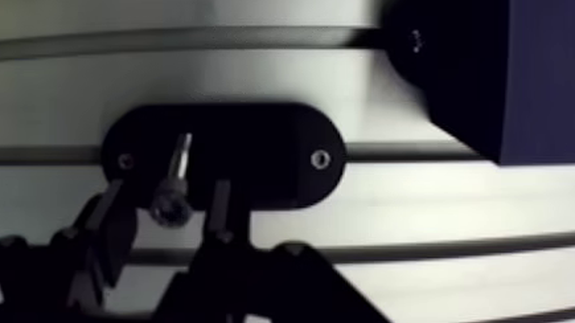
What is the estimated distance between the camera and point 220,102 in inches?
8.10

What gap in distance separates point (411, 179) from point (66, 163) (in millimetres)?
160

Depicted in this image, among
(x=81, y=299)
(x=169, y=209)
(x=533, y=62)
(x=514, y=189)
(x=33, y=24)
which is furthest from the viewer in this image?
(x=514, y=189)

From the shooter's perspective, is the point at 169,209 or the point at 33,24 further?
the point at 33,24

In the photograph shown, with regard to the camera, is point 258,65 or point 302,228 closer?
point 258,65

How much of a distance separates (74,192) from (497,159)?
18.0 cm

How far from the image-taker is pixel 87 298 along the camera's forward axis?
119 millimetres

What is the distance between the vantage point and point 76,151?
222 millimetres

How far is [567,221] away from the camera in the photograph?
0.791ft

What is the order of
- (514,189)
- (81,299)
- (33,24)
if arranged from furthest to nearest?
(514,189) > (33,24) > (81,299)

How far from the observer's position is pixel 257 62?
0.211 metres

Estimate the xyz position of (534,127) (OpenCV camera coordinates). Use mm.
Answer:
(81, -11, 151)

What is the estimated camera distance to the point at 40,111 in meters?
0.210

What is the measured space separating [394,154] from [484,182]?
0.156 ft

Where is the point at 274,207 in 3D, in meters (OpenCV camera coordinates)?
(-0.006, 0.019, 0.213)

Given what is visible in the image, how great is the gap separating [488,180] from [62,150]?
0.203 metres

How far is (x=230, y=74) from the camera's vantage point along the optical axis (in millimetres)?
212

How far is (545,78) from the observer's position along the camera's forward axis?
14.7 cm

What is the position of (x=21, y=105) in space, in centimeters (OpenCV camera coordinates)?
(-12.1, -2.5, 20.8)

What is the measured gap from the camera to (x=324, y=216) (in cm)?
23.1

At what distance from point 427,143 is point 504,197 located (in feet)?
0.164

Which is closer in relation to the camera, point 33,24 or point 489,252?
point 33,24
